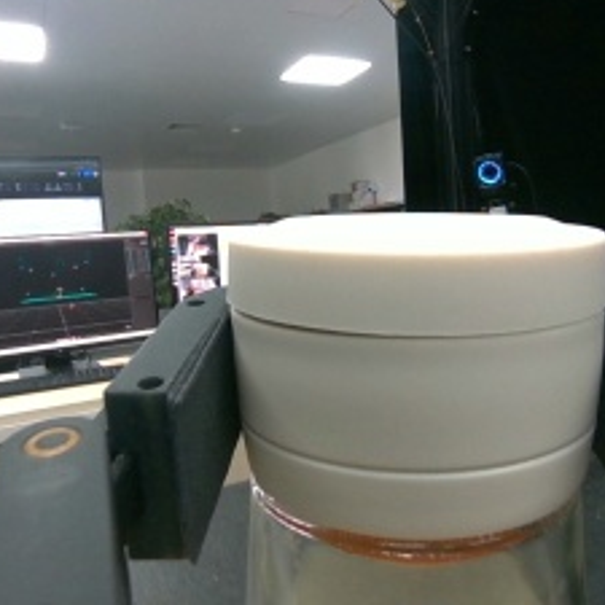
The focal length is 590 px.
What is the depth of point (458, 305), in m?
0.072
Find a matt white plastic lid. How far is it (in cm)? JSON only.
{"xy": [418, 313], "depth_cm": 7.2}
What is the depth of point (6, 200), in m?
3.542
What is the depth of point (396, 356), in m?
0.073
